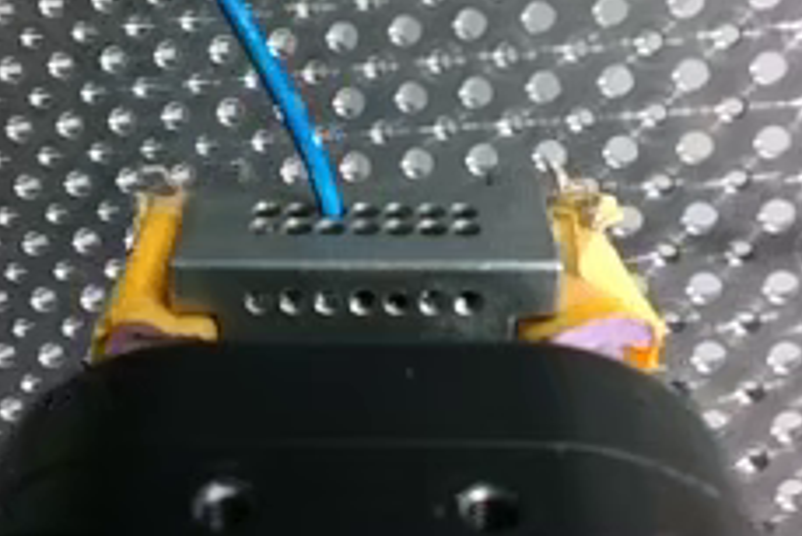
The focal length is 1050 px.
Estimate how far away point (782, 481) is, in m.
0.297
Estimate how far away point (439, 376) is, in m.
0.085
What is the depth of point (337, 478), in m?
0.075
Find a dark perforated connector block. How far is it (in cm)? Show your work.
Pixel: (432, 268)
Edges: (173, 267), (554, 258)
Apparent size = √((554 − 173)² + (267 − 258)²) = 381 px
Real size ≈ 4.1 cm
Depth = focal length × real size ÷ apparent size = 1050 × 4.1 ÷ 381 = 11.3 cm
